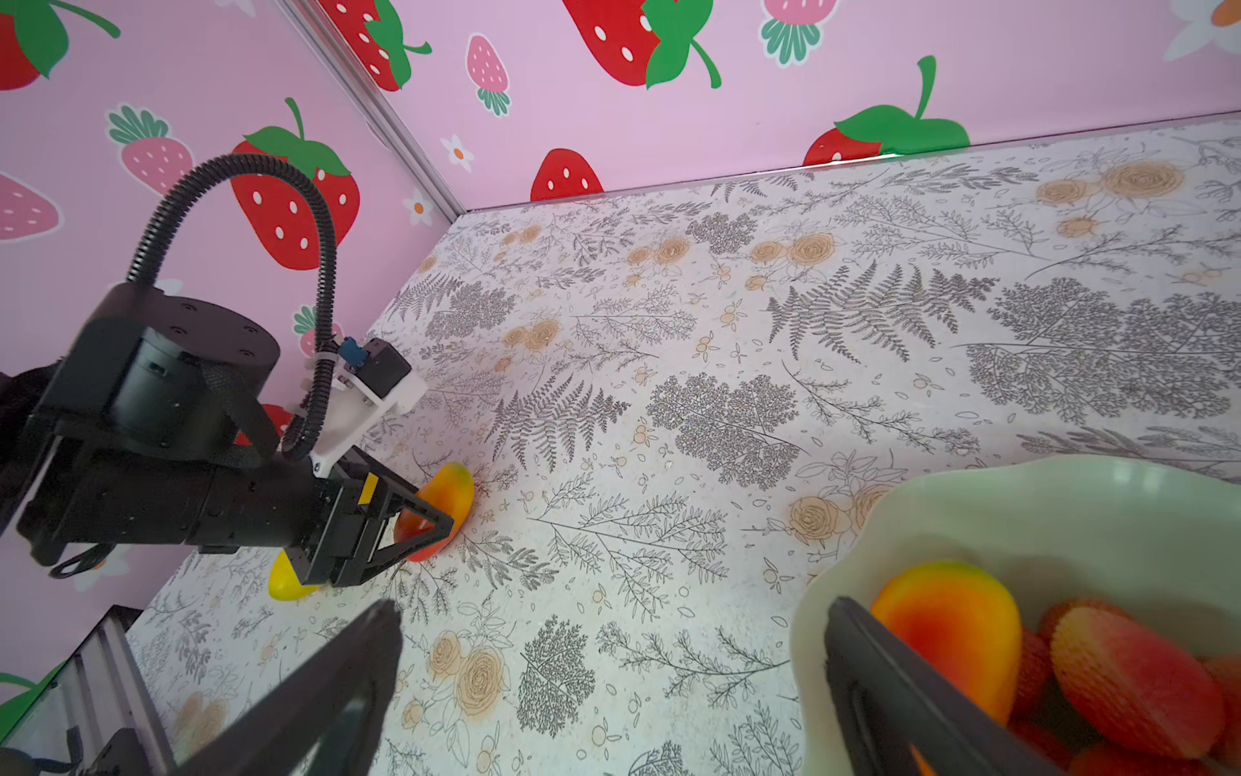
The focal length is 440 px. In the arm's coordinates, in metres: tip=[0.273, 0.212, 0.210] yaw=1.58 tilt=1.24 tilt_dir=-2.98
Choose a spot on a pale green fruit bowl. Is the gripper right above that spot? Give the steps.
Pale green fruit bowl: at (1118, 529)
Spot straight below the gripper: (758, 728)
Gap right in the image ≈ 0.167 m
Gap up in the image ≈ 0.049 m
Image right, in the arm's axes = (cos(yaw), sin(yaw)) = (cos(1.58), sin(1.58)) = (-0.009, 1.000)
Image up, in the arm's axes = (-sin(yaw), cos(yaw)) = (-1.000, -0.009)
Move = gap right × image right + gap up × image up = 0.167 × (-0.009, 1.000) + 0.049 × (-1.000, -0.009) = (-0.051, 0.167) m
Goal = tip + move = (0.273, 0.212) + (-0.051, 0.167) = (0.222, 0.379) m
Distance to move = √((-0.051)² + 0.167²) = 0.175 m
Lined up (within 0.02 m)? 0.175 ≥ 0.02, so no
